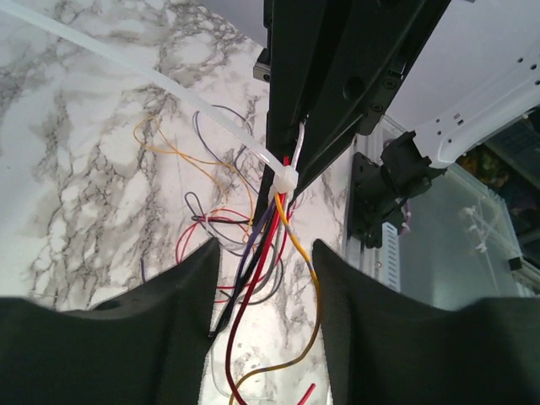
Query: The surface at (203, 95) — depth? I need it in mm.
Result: Around 515 mm.
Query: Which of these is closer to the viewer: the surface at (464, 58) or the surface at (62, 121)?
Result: The surface at (62, 121).
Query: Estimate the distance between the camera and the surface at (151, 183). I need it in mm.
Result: Around 396 mm.
